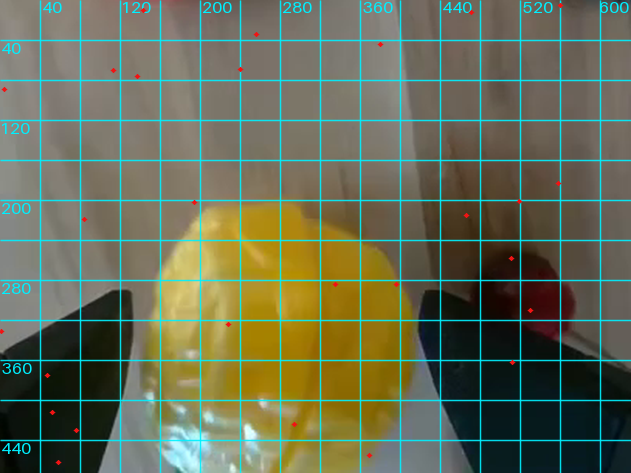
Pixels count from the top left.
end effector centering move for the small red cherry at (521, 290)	Right by 0.044 m, then up by 0.011 m
